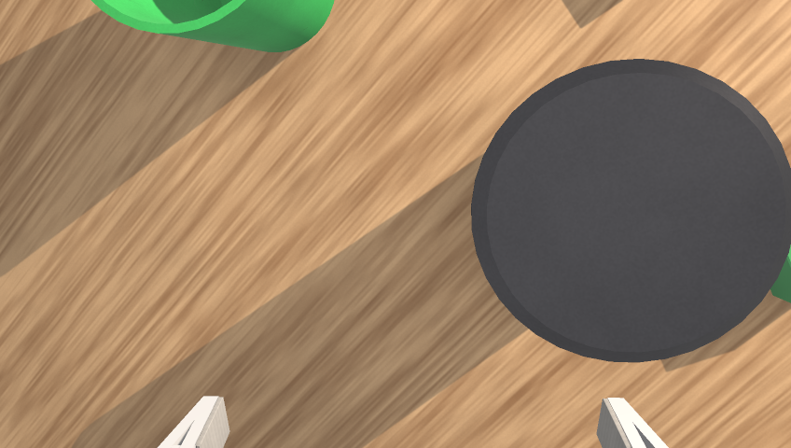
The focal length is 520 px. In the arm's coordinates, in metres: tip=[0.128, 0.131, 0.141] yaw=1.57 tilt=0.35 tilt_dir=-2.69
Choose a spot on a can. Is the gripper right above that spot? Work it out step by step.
Can: pixel (632, 210)
Spot straight below the gripper: (454, 294)
Offset right in the image ~ 0.050 m
Offset up in the image ~ 0.047 m
Image right, in the arm's axes = (cos(yaw), sin(yaw)) = (cos(1.57), sin(1.57)) = (0.001, 1.000)
Image up, in the arm's axes = (-sin(yaw), cos(yaw)) = (-1.000, 0.001)
Move = offset right * image right + offset up * image up = 0.050 * (0.001, 1.000) + 0.047 * (-1.000, 0.001) = (-0.047, 0.050) m
Goal = tip + move = (0.128, 0.131) + (-0.047, 0.050) = (0.081, 0.181) m
Distance to move = sqrt((-0.047)**2 + 0.050**2) = 0.069 m
Lined up (within 0.02 m)? 0.069 >= 0.02, so no
